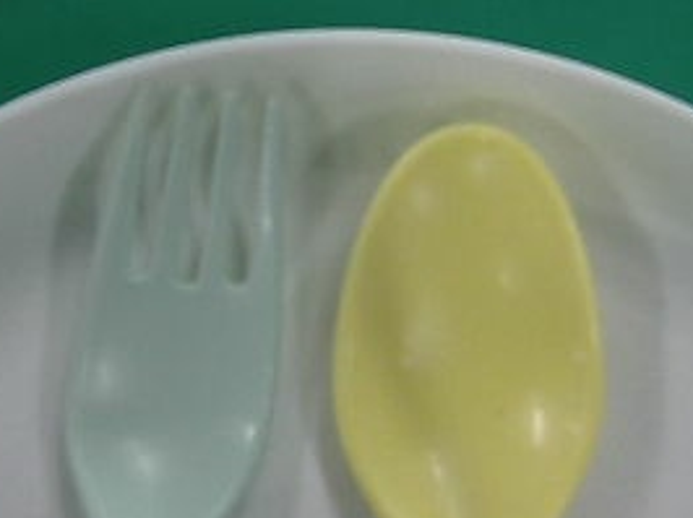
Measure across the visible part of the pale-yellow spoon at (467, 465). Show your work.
Physical size ≈ 2.9 cm
Edges: (347, 465), (590, 465)
Size in the image = 590 - 347 = 243 px
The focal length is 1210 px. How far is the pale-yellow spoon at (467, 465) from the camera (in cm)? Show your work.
Distance = focal length · physical size / size in the image = 1210 · 2.9 / 243 = 14.4 cm
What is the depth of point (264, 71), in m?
0.144
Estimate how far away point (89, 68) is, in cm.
15.9
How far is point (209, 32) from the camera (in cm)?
16.0
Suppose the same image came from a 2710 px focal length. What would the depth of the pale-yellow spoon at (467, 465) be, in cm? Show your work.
Distance = focal length · physical size / size in the image = 2710 · 2.9 / 243 = 32.3 cm
